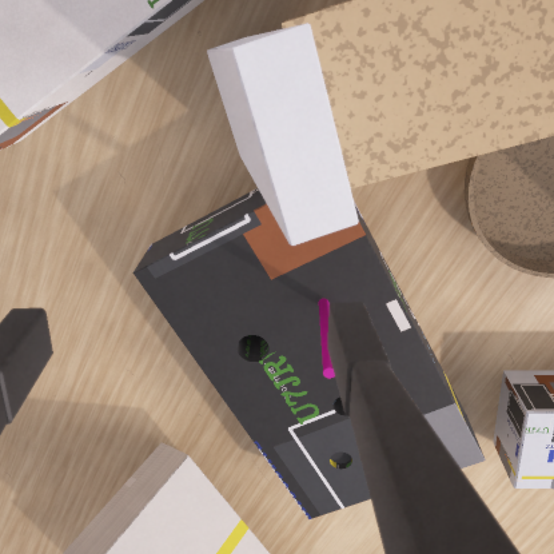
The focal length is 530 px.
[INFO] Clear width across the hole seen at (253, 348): 15 millimeters
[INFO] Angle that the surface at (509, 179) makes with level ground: 0 deg
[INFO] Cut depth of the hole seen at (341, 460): 4 millimeters
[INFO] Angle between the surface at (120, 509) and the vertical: 0 deg
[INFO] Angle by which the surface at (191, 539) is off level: 49 deg
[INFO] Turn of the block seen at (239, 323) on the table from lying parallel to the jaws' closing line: 61 deg
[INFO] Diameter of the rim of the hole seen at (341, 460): 12 millimeters
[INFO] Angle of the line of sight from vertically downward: 27 deg
